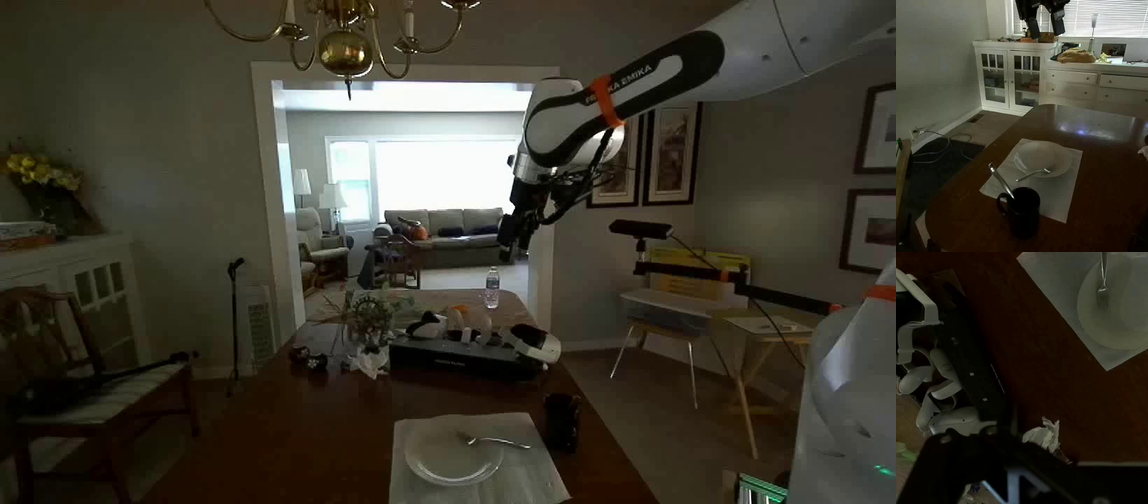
Operator: When you look at this picture and think about how far things are from the camera, which would you say is nearer, point (1059, 289) or point (960, 379)? Tell me briefly.
Robot: Point (1059, 289) is closest.
Operator: Which lies at the greater depth: point (1044, 340) or the slim silver metal fork located at (1104, 286)? Tell me briefly.
Robot: Point (1044, 340) lies farther out.
Operator: Estimate the distance that separates point (1126, 370) and the slim silver metal fork located at (1104, 286). I need it in inches. A rough figure will do. Tell me briefly.
Robot: ~9 in
Operator: Give the depth of point (965, 339) relative to the camera. I need it in inches. A rough figure will do. Tell me briefly.
Robot: The camera is 23 in from point (965, 339).
